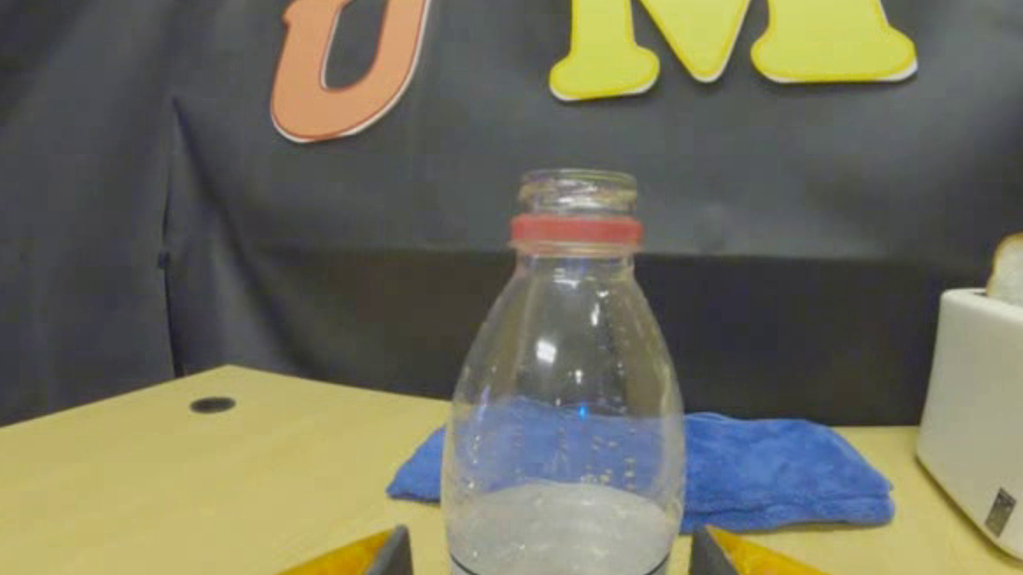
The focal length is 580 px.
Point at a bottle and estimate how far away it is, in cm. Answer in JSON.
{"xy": [564, 435], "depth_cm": 12.3}
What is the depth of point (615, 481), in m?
0.12
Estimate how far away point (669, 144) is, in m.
0.51
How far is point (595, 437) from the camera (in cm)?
12.4
